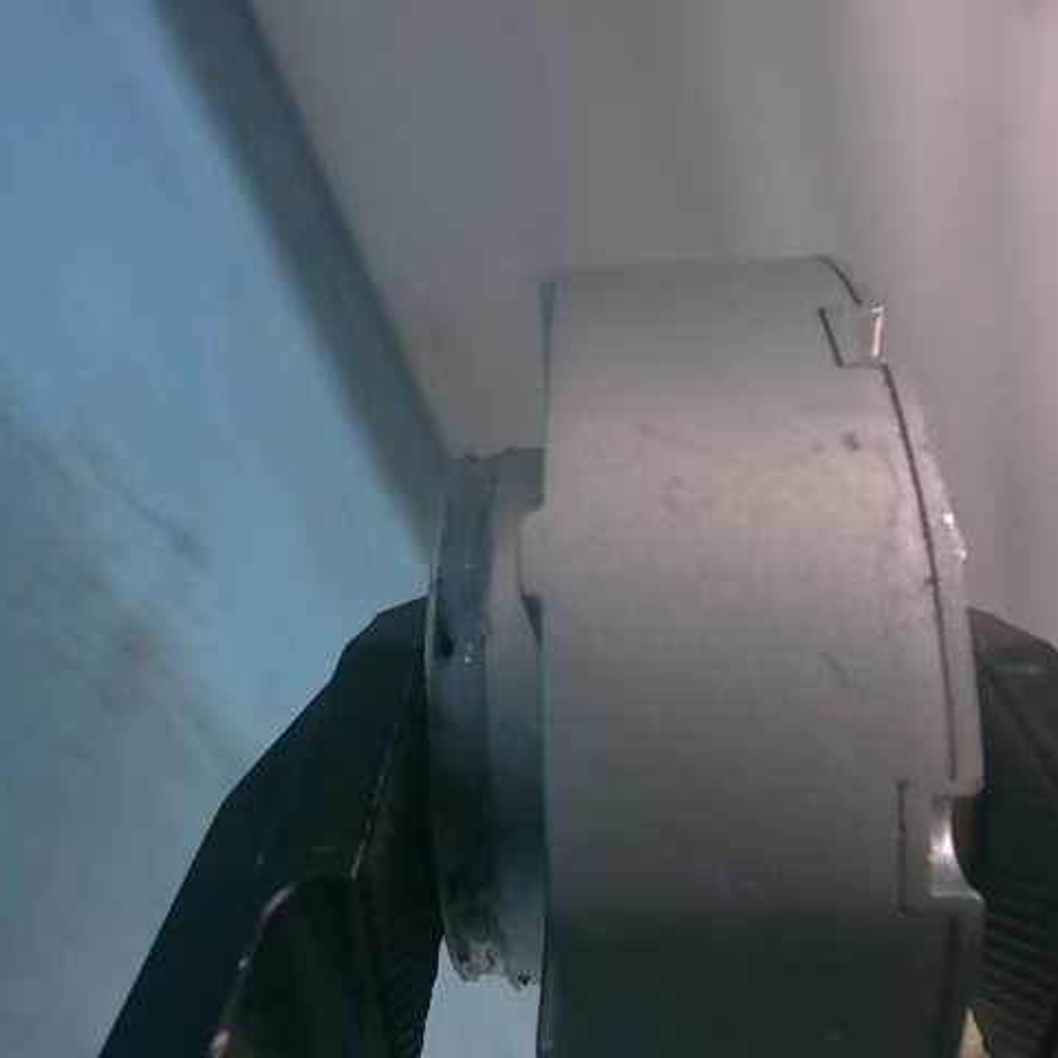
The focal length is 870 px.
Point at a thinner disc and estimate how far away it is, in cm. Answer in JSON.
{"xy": [470, 752], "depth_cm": 7.2}
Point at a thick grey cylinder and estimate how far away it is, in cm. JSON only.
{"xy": [748, 660], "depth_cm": 6.5}
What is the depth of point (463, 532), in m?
0.078
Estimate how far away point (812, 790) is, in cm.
6.3
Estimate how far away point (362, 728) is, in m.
0.073
